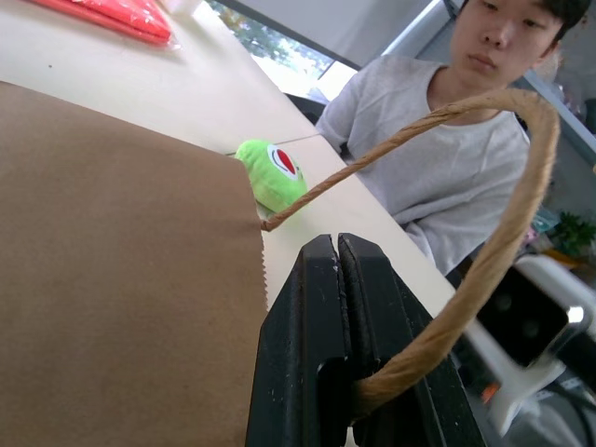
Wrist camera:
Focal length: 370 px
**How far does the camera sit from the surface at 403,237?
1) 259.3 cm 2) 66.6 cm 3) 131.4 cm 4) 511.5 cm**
2)

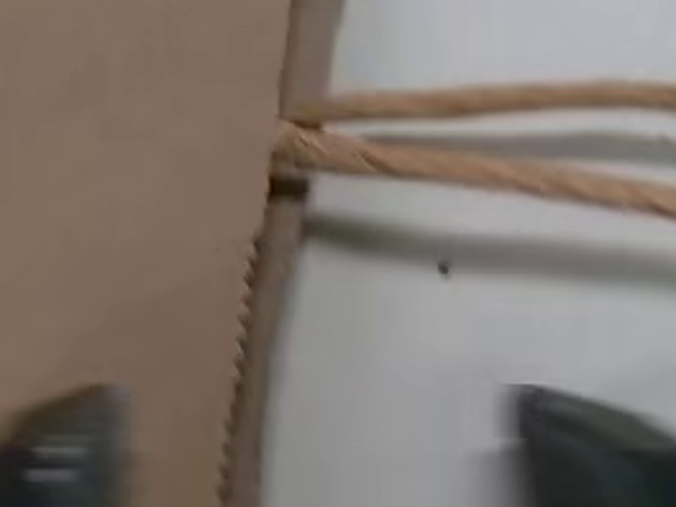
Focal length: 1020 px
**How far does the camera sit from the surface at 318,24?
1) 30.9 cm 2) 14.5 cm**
2)

